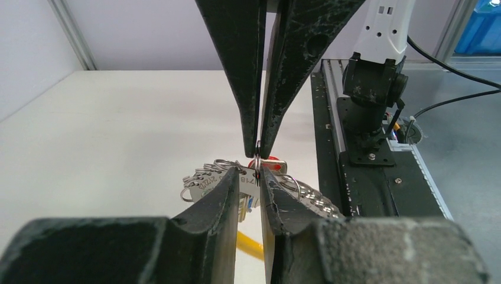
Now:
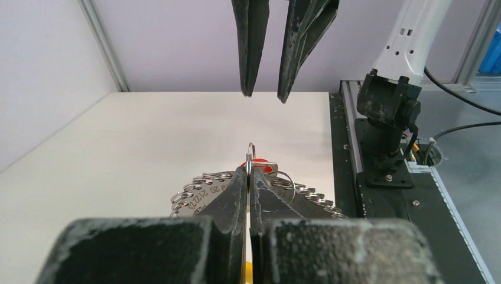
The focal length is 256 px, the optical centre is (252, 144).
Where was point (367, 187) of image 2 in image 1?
[350, 167]
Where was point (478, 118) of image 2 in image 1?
[453, 95]
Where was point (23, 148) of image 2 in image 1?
out of view
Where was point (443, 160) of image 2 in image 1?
[423, 138]
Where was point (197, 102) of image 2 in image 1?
[171, 81]
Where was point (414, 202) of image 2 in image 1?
[396, 180]
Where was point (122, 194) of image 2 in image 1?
[90, 181]
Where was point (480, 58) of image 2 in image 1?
[457, 38]
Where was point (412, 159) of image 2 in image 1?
[393, 138]
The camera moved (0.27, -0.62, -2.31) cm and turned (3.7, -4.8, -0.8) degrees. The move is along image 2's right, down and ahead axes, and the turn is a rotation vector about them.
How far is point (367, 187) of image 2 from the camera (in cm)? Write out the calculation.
Same point in image 1: (350, 167)
Lens distortion: small
Without the rotation = (350, 167) rotated by (-3.7, 4.8, 0.8) degrees = (376, 187)
Disparity in x = 376 - 367 = 9 px, too small to triangulate
Estimated depth ≈ 41.1 cm
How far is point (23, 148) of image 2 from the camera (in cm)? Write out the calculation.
Same point in image 1: out of view, so can't triangulate
Estimated depth ≈ 59.0 cm
